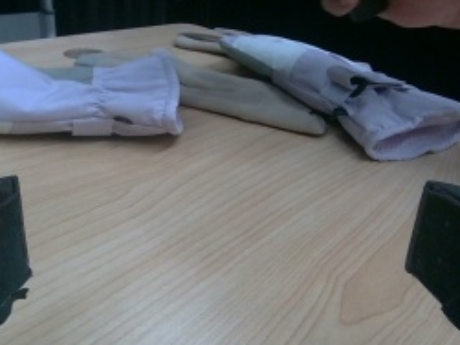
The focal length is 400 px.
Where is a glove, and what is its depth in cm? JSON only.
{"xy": [402, 120], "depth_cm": 28.4}
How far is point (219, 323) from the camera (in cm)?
15.9
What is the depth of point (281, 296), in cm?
17.3
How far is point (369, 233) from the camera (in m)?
0.216
